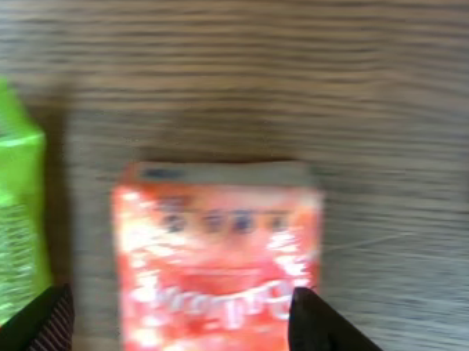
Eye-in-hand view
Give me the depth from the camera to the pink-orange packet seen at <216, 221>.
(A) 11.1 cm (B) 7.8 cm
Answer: (A) 11.1 cm
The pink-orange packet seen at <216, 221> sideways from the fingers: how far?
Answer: right 0.9 cm
